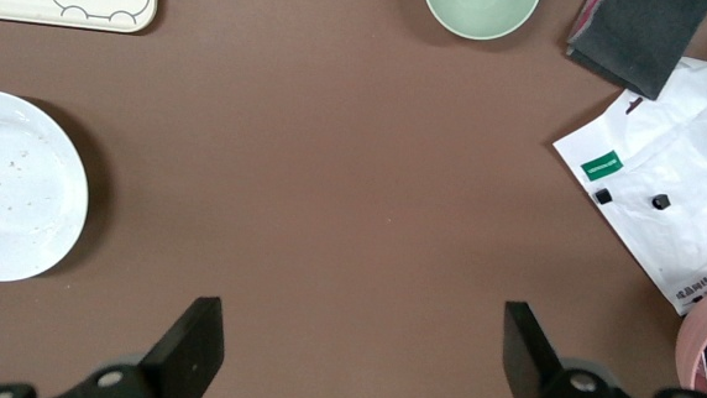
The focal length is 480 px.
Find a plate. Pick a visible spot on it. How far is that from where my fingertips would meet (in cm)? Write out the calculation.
Where the fingertips would meet: pixel (367, 312), depth ≈ 16.4 cm
Plate: pixel (42, 173), depth ≈ 56.4 cm
Forward = object depth - fingertip depth = 56.4 - 16.4 = 40.0 cm
Right of the fingertips ≈ -41.4 cm
Down from the fingertips ≈ -1.7 cm
Total distance = sqrt(forward^2 + right^2 + down^2) = sqrt(40.0^2 + (-41.4)^2 + (-1.7)^2) = 57.6 cm
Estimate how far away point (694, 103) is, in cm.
53.4
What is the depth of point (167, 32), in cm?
54.7
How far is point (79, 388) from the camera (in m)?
0.103
